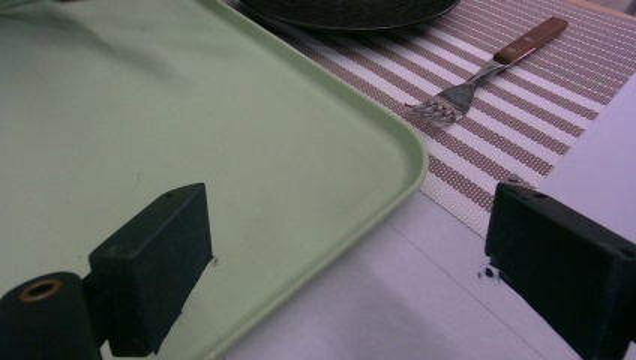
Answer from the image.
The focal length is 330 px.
Q1. distance camera pixel 111,209
Reply in plain English.
A1. The camera sees pixel 111,209 at a depth of 16.4cm.

Q2. Estimate depth: pixel 582,77. Reply in plain English.
A2. In this image, the depth of pixel 582,77 is roughly 24.0cm.

Q3. What's the z-distance of pixel 290,156 from the camera? Reply in plain English.
A3. Along the camera's viewing axis, pixel 290,156 is 18.8cm out.

